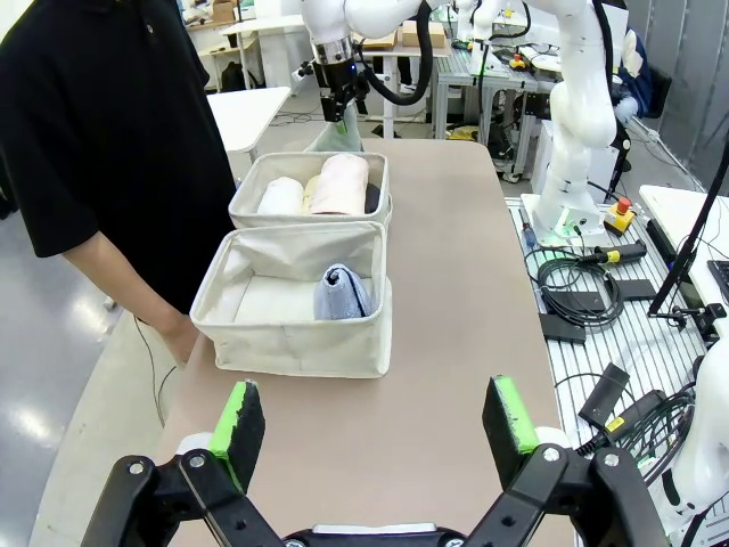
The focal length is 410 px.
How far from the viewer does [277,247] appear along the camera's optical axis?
70.4 centimetres

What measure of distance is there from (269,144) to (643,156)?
3.331 metres

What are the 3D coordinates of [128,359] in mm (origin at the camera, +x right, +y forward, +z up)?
(-1105, 1705, -386)

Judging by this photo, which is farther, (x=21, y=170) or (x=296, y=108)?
(x=296, y=108)

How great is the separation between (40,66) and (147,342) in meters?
1.614

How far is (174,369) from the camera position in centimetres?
165.6

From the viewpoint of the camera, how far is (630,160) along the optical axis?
2.937 metres

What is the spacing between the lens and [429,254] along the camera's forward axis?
0.807 meters

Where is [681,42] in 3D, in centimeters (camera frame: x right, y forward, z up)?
(291.6, 247.0, 214.4)

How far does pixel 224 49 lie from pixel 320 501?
413.1 cm

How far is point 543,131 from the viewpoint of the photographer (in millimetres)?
2267

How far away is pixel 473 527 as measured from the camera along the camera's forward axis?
44.9 centimetres

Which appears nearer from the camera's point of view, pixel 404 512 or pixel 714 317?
pixel 404 512

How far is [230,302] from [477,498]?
514mm

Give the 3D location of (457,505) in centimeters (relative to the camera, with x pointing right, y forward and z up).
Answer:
(12.4, 47.2, -29.7)

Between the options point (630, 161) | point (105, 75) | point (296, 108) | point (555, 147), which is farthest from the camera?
point (296, 108)

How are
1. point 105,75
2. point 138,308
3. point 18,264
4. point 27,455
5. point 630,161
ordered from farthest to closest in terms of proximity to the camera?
point 630,161 → point 18,264 → point 27,455 → point 138,308 → point 105,75

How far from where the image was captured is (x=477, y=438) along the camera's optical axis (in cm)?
53.7

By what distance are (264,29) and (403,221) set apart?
3.193m

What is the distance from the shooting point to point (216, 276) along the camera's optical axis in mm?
655

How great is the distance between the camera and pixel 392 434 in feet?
1.803

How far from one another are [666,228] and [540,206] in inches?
15.80
